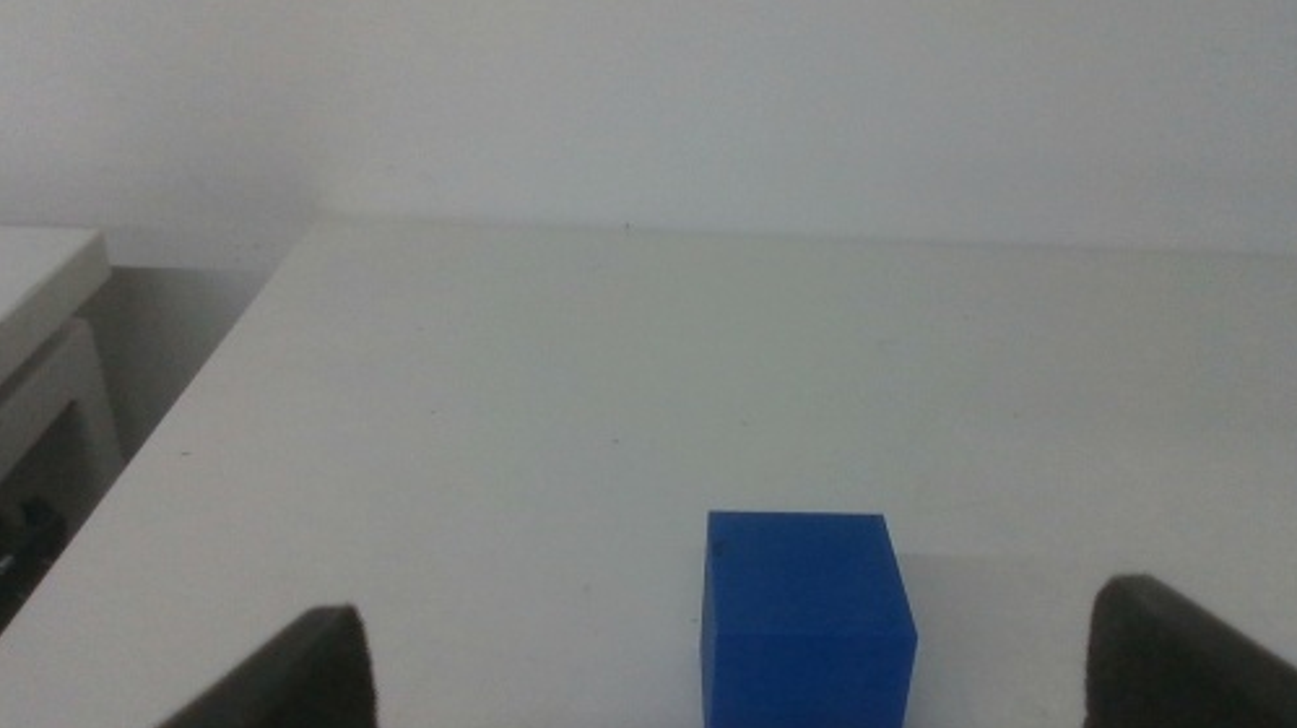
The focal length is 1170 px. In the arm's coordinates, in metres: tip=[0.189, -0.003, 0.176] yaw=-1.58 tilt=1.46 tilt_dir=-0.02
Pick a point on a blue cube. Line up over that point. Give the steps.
Blue cube: pixel (809, 625)
Spot straight below the gripper: below the picture
Offset right in the picture ≈ 0.027 m
Offset up in the picture ≈ 0.134 m
Picture right, in the arm's axes = (cos(yaw), sin(yaw)) = (cos(-1.58), sin(-1.58)) = (-0.009, -1.000)
Picture up, in the arm's axes = (-sin(yaw), cos(yaw)) = (1.000, -0.009)
Move = offset right × picture right + offset up × picture up = 0.027 × (-0.009, -1.000) + 0.134 × (1.000, -0.009) = (0.134, -0.028) m
Goal = tip + move = (0.189, -0.003) + (0.134, -0.028) = (0.323, -0.031) m
Length of the move = √(0.134² + (-0.028)²) = 0.137 m
Lined up before the move (within 0.02 m)? 0.137 ≥ 0.02, so no
